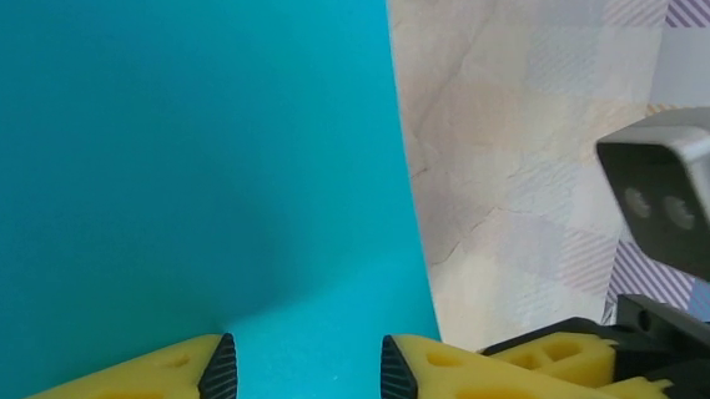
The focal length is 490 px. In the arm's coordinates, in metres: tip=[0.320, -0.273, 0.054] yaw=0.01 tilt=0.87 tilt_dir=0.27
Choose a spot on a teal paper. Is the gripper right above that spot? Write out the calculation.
Teal paper: pixel (156, 142)
Going straight down, the gripper lands at: (236, 322)
Offset right in the image ≈ -0.013 m
Offset up in the image ≈ 0.041 m
Image right, in the arm's axes = (cos(yaw), sin(yaw)) = (cos(0.01), sin(0.01)) = (1.000, 0.010)
Image up, in the arm's axes = (-sin(yaw), cos(yaw)) = (-0.010, 1.000)
Move = offset right × image right + offset up × image up = -0.013 × (1.000, 0.010) + 0.041 × (-0.010, 1.000) = (-0.013, 0.041) m
New position = tip + move = (0.320, -0.273) + (-0.013, 0.041) = (0.307, -0.232) m
Length of the move = √((-0.013)² + 0.041²) = 0.043 m
Lined up (within 0.02 m)? 0.043 ≥ 0.02, so no
